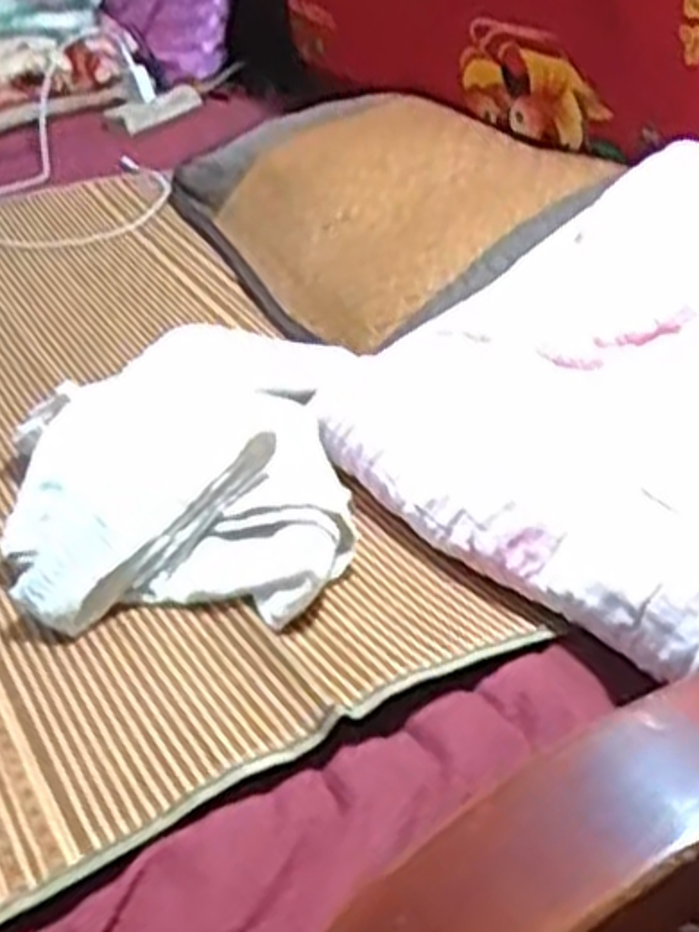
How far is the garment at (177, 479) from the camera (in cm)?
81.8
